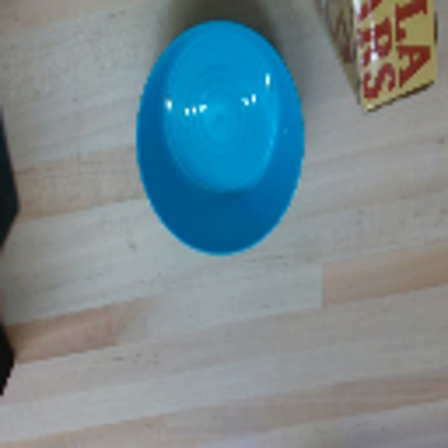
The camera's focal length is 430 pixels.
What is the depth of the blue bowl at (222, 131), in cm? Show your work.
Real span ≈ 12.1 cm
Opposite edges: (138, 138), (302, 138)
Apparent span = 302 - 138 = 164 px
Depth = focal length * real span / apparent span = 430 * 12.1 / 164 = 31.7 cm
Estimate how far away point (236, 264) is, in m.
0.374
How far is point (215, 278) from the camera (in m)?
0.379
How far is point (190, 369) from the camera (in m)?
0.412
